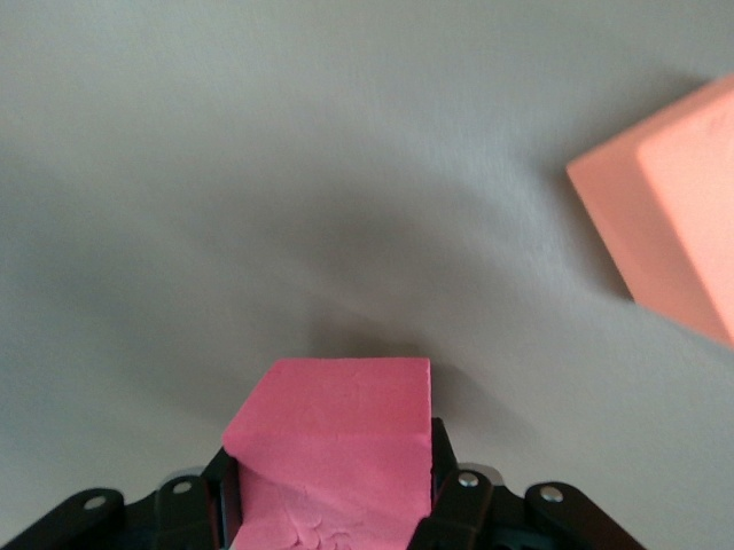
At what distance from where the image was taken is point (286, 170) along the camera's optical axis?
0.605ft

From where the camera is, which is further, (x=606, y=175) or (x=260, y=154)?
(x=260, y=154)

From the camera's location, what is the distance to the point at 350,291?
0.621 feet

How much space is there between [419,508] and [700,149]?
0.121 meters

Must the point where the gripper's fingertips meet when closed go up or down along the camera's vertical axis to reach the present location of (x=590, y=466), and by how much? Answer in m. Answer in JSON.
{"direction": "down", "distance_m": 0.021}

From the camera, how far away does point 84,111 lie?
0.192 meters

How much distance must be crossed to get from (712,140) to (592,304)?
0.081m

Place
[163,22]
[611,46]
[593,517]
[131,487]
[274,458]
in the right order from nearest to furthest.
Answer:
[593,517], [274,458], [611,46], [163,22], [131,487]

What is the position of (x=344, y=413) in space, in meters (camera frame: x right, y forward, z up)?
(-0.008, 0.134, -0.041)

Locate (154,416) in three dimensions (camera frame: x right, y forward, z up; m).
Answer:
(-0.104, 0.213, -0.067)

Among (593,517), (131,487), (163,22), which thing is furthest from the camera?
(131,487)

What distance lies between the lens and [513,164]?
17.2 cm

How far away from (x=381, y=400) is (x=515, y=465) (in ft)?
0.291

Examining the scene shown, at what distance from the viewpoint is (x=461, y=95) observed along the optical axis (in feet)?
0.559

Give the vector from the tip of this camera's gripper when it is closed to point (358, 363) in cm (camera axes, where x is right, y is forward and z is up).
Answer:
(0.7, 0.5, 2.7)

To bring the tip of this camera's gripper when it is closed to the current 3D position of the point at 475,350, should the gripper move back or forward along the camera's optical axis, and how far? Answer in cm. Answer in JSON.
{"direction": "forward", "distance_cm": 2.2}

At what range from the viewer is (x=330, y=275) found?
189mm

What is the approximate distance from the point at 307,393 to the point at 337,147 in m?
0.097

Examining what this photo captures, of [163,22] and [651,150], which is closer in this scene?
[651,150]

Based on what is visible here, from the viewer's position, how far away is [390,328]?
0.621 feet

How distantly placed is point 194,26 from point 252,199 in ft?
0.241

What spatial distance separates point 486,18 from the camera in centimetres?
16.5

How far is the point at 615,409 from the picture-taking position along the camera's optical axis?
182 mm

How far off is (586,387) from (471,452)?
0.182ft

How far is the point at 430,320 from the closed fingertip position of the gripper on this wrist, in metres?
0.060

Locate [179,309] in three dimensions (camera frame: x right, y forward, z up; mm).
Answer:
(-87, 202, -15)

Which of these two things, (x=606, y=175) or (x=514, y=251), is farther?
(x=514, y=251)
